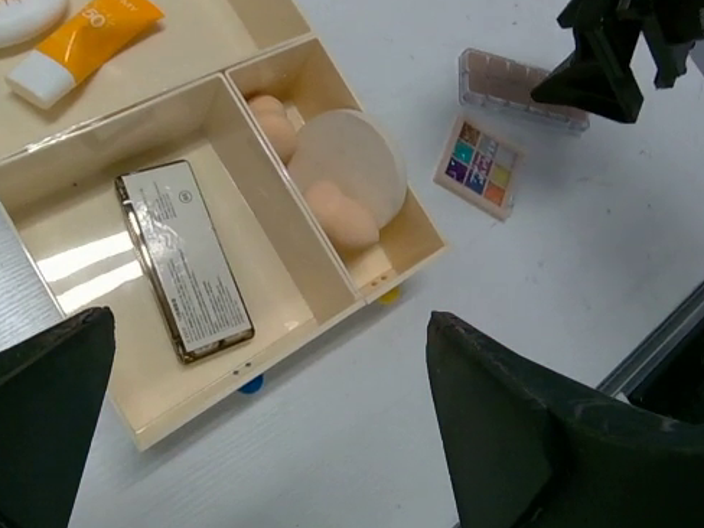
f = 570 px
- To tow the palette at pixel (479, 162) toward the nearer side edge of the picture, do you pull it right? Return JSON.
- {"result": "yes"}
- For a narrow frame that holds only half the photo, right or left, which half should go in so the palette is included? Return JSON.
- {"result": "right"}
